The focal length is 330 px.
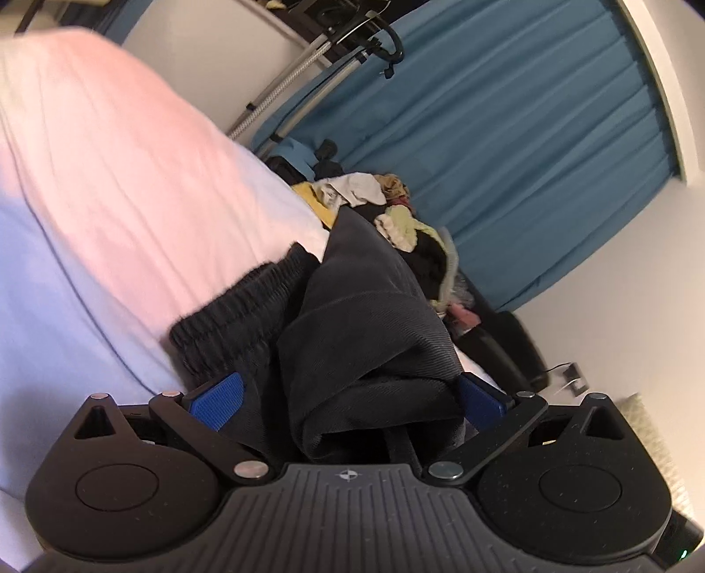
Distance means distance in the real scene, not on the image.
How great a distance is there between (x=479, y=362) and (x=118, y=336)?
47.37 inches

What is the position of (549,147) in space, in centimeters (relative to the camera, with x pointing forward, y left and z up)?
(133.5, -101.8, 75.4)

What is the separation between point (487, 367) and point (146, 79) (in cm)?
130.1

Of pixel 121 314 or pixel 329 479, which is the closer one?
pixel 329 479

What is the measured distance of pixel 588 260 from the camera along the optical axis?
1.672m

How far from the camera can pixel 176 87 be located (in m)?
1.155

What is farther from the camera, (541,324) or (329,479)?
(541,324)

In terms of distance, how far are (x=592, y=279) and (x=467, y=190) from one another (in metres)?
0.971

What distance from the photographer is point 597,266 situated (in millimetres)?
1597

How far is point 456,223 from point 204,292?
1.557 m

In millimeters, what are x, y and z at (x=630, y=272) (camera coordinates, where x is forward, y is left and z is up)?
(1383, -1614, 135)

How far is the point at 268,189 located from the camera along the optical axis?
39.1 centimetres

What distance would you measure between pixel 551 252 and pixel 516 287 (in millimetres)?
310

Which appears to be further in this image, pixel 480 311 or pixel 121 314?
pixel 480 311

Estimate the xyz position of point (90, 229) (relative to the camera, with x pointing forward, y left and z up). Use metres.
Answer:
(0.171, 0.177, 0.045)

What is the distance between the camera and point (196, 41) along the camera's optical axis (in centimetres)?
104.2

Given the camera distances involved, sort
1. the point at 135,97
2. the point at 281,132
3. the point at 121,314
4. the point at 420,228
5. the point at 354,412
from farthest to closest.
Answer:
the point at 420,228, the point at 281,132, the point at 135,97, the point at 121,314, the point at 354,412

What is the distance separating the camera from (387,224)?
1142 millimetres

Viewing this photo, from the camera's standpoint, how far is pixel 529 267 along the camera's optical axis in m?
1.754

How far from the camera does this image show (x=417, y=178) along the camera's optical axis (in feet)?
4.825

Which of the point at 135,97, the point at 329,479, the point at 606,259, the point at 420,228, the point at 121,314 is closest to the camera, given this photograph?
the point at 329,479

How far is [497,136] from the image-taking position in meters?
1.330

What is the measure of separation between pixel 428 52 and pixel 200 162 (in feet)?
4.235
